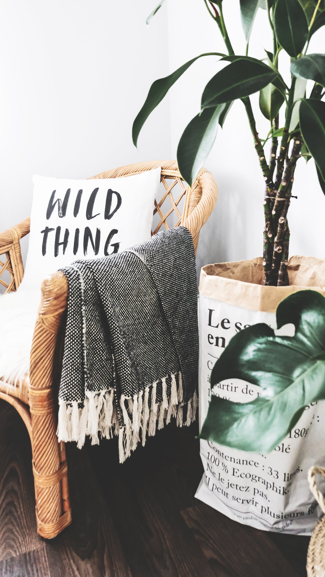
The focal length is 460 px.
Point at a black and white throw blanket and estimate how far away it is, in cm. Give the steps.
Position in the image: (131, 342)
Opposite edges: (120, 460), (158, 233)
Apparent span = √((158 − 120)² + (460 − 233)²) = 230 px
Physical span ≈ 50.0 cm
Distance = focal length × physical span / apparent span = 460 × 50.0 / 230 = 100.0 cm
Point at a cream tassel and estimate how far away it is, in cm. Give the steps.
Position in the image: (126, 427)
Opposite edges: (123, 394), (129, 455)
Apparent span = √((129 − 123)² + (455 − 394)²) = 61 px
Physical span ≈ 13.4 cm
Distance = focal length × physical span / apparent span = 460 × 13.4 / 61 = 101.0 cm
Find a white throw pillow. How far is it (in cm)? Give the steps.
Position in the image: (86, 220)
Opposite edges: (28, 247), (158, 186)
Apparent span = √((158 − 28)² + (247 − 186)²) = 144 px
Physical span ≈ 45.5 cm
Distance = focal length × physical span / apparent span = 460 × 45.5 / 144 = 145.3 cm
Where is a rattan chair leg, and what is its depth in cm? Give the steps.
Position in the image: (47, 414)
Opposite edges: (47, 282), (49, 538)
Apparent span = √((49 − 47)² + (538 − 282)²) = 256 px
Physical span ≈ 53.5 cm
Distance = focal length × physical span / apparent span = 460 × 53.5 / 256 = 96.1 cm
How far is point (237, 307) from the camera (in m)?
0.936
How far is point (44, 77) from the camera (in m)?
1.764
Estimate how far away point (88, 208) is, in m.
1.459
